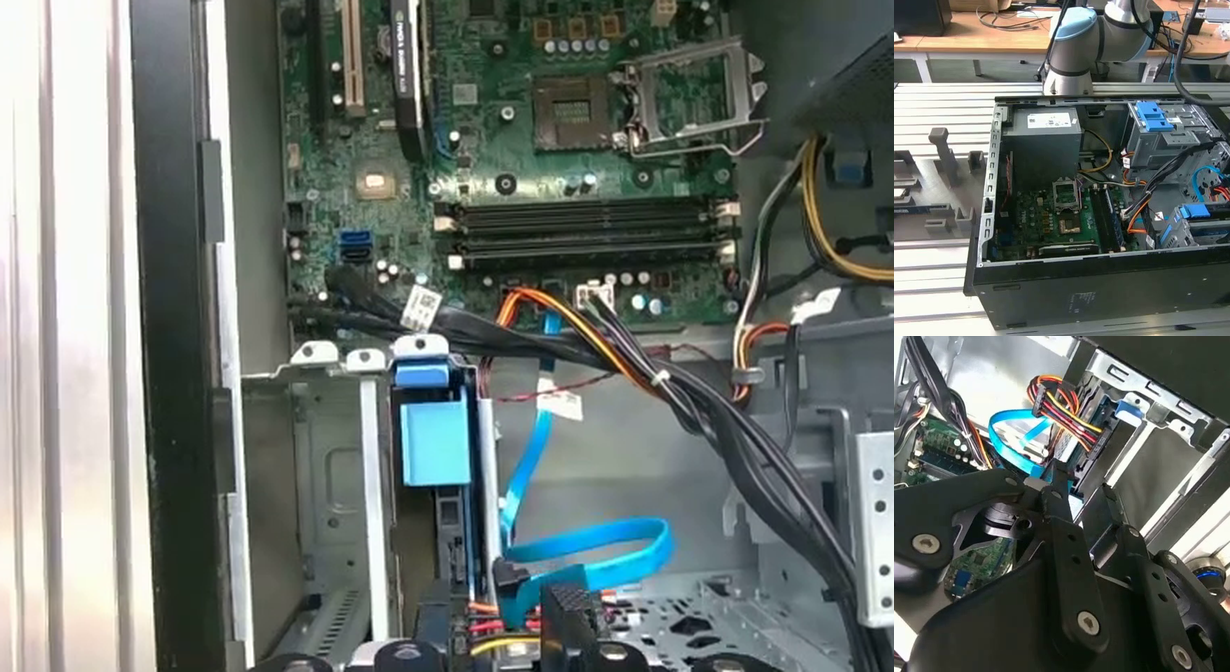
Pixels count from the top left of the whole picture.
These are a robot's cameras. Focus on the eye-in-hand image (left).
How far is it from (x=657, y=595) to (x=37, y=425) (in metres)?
0.368

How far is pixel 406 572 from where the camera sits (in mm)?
209

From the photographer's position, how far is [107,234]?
37.9cm

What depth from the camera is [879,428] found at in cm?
23.4

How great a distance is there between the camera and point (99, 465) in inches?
14.52

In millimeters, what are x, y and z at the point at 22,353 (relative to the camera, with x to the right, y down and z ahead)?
(-247, 11, 374)

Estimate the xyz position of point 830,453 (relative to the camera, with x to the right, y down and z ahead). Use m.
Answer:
(0.213, 0.065, 0.346)

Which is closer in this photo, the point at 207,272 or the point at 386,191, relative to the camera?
the point at 207,272

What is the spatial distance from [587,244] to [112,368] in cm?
28.0

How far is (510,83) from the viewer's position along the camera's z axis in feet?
1.183

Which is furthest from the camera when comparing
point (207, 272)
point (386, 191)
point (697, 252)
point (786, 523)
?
point (386, 191)

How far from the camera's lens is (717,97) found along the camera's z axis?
35.3 cm

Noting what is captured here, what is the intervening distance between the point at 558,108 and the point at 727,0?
11.2 cm

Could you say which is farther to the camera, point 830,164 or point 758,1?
point 830,164

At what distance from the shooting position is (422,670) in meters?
0.099

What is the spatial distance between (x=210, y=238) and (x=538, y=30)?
244 millimetres

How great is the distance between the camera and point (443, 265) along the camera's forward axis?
352 millimetres
